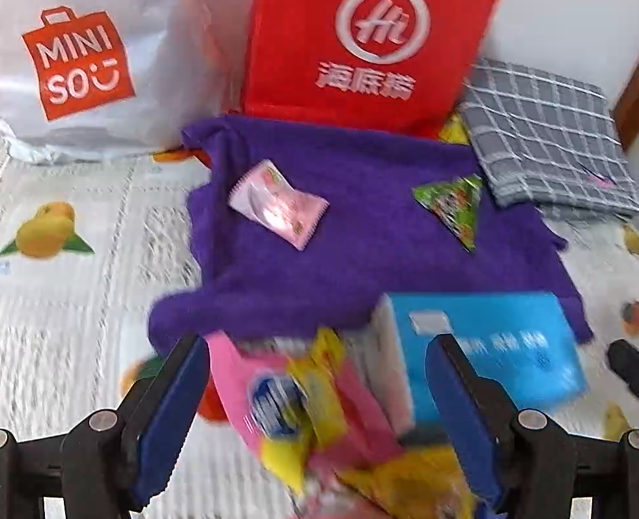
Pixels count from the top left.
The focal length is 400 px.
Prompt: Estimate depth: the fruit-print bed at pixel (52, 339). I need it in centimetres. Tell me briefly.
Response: 23.5 cm or so.

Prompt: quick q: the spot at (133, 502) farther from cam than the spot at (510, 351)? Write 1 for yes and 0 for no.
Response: 0

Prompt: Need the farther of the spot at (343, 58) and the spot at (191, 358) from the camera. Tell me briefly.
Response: The spot at (343, 58), it's more distant.

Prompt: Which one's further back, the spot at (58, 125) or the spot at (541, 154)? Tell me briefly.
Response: The spot at (541, 154) is farther.

